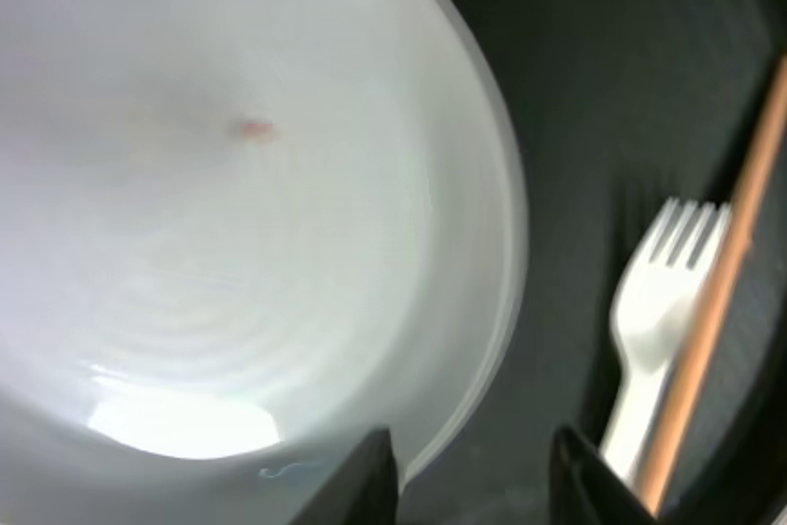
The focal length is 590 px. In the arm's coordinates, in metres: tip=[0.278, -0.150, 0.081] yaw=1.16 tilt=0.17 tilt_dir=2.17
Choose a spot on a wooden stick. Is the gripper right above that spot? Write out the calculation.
Wooden stick: pixel (780, 95)
Spot straight below the gripper: (449, 275)
Offset right in the picture: about 0.091 m
Offset up in the picture: about 0.053 m
Picture right, in the arm's axes = (cos(yaw), sin(yaw)) = (cos(1.16), sin(1.16)) = (0.399, 0.917)
Picture up, in the arm's axes = (-sin(yaw), cos(yaw)) = (-0.917, 0.399)
Move = offset right * picture right + offset up * picture up = 0.091 * (0.399, 0.917) + 0.053 * (-0.917, 0.399) = (-0.012, 0.105) m
New position = tip + move = (0.278, -0.150) + (-0.012, 0.105) = (0.266, -0.045) m
Distance to move = sqrt((-0.012)^2 + 0.105^2) = 0.106 m
Lined up (within 0.02 m)? 0.106 >= 0.02, so no
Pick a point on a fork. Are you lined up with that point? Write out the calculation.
Fork: pixel (667, 267)
Spot straight below the gripper: (449, 275)
Offset right in the picture: about 0.066 m
Offset up in the picture: about 0.001 m
Picture right, in the arm's axes = (cos(yaw), sin(yaw)) = (cos(1.16), sin(1.16)) = (0.399, 0.917)
Picture up, in the arm's axes = (-sin(yaw), cos(yaw)) = (-0.917, 0.399)
Move = offset right * picture right + offset up * picture up = 0.066 * (0.399, 0.917) + 0.001 * (-0.917, 0.399) = (0.025, 0.061) m
New position = tip + move = (0.278, -0.150) + (0.025, 0.061) = (0.303, -0.089) m
Distance to move = sqrt(0.025^2 + 0.061^2) = 0.066 m
Lined up (within 0.02 m)? 0.066 >= 0.02, so no
